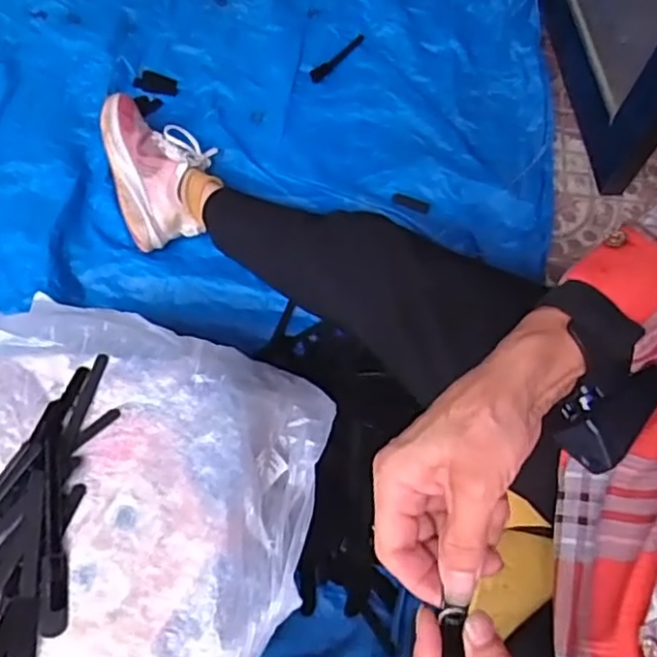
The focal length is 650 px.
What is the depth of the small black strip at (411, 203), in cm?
98.1
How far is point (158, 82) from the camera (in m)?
1.04
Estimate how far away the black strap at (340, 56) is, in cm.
108.9
